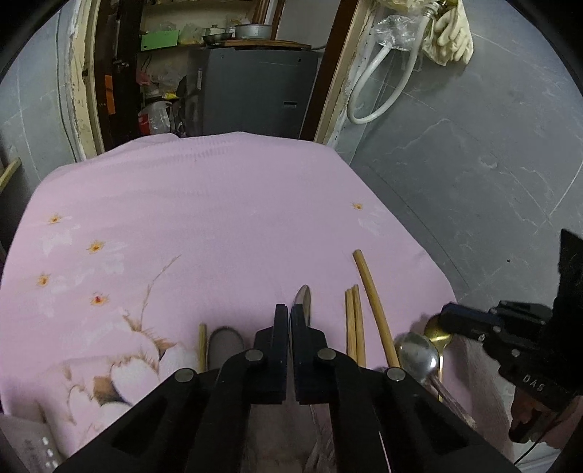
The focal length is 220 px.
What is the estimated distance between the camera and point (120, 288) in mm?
128

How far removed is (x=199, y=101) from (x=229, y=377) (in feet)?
3.262

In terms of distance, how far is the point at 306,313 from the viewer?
15.3 centimetres

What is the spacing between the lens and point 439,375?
0.135m

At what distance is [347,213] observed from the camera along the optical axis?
0.768 feet

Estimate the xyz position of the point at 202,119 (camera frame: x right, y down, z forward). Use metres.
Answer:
(-0.343, -0.542, 0.737)

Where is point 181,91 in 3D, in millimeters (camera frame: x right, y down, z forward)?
(-666, -1014, 1007)

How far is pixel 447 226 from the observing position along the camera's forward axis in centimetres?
48.7

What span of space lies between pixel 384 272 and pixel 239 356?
16.3 centimetres

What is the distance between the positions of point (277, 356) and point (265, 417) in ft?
0.215

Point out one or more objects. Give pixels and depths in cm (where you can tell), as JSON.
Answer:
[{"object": "thicker single wooden stick", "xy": [373, 302], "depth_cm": 17.2}, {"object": "pink tablecloth", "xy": [218, 218], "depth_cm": 18.5}, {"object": "steel spoon", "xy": [303, 299]}, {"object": "gold spoon", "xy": [435, 333], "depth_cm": 14.1}]

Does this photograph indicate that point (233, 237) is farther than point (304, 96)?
No

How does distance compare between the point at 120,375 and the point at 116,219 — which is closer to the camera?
the point at 120,375

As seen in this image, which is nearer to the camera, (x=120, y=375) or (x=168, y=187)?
(x=120, y=375)

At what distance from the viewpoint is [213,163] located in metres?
0.220

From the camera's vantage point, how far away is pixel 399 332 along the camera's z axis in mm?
161

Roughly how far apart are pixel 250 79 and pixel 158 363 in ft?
3.112

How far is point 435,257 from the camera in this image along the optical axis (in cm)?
54.4
